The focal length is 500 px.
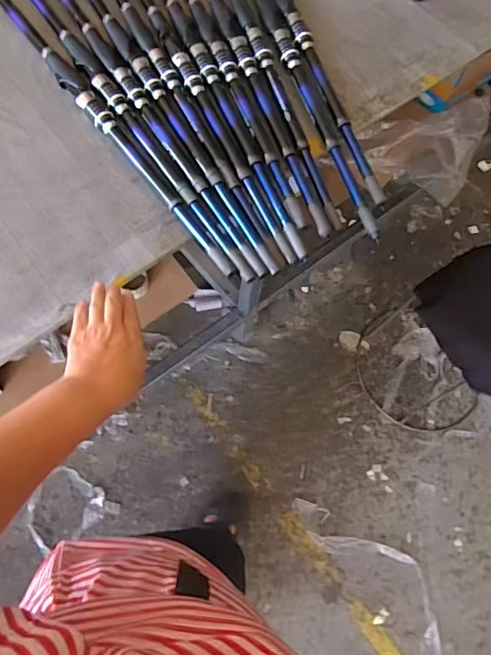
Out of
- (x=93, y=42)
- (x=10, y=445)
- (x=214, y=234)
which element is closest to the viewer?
(x=10, y=445)

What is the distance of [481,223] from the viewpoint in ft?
5.272

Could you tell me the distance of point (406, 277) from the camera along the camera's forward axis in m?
1.528

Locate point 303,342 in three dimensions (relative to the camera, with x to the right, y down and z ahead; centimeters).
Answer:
(15.9, 3.8, 144.0)

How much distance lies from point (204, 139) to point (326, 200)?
0.605ft

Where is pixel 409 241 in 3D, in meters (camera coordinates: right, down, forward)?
(0.503, -0.271, 1.579)

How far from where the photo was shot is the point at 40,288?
0.589 meters

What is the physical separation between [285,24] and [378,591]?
1.198m

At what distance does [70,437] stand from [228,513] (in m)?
0.903

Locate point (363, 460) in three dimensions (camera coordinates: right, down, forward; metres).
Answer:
(0.294, 0.331, 1.326)

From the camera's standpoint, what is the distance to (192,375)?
1.363 meters

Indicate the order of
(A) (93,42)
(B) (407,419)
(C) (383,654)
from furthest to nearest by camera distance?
(B) (407,419) → (C) (383,654) → (A) (93,42)

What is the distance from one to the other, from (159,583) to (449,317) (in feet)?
2.569

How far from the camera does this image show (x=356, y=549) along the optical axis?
1.255 metres

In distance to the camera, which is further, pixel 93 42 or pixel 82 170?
pixel 93 42

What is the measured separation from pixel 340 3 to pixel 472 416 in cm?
105.4

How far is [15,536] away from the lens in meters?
1.174

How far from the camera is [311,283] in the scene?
58.40 inches

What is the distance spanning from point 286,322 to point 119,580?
1.046 m

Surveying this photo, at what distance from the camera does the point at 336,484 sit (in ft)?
4.267

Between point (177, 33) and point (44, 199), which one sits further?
point (177, 33)

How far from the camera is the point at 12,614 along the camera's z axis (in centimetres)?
22.2

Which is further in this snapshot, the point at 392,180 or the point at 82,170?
the point at 392,180
